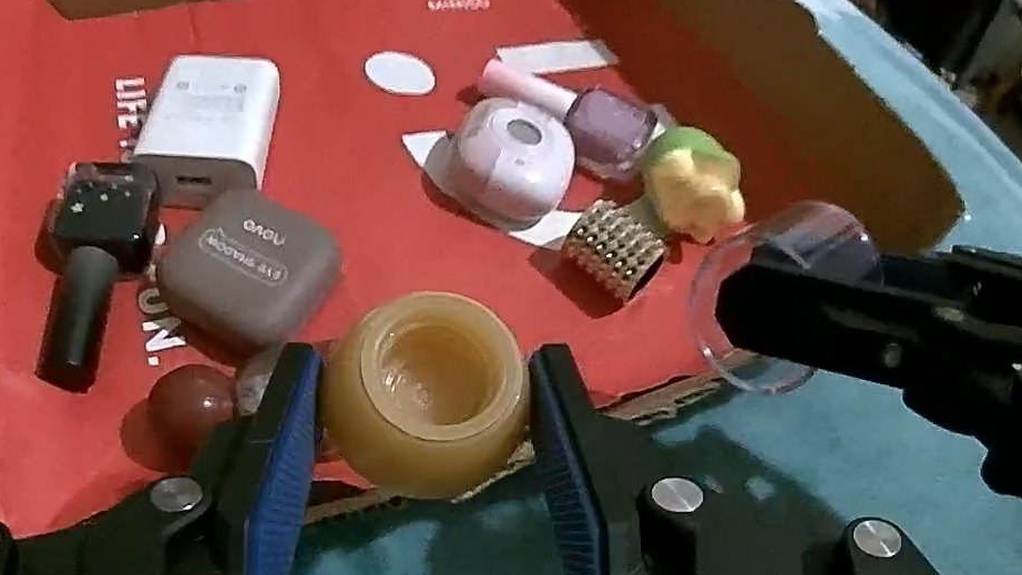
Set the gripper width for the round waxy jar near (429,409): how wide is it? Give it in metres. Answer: 0.033 metres or so.
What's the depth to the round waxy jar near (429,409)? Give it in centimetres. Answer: It's roughly 10.7 centimetres from the lens.
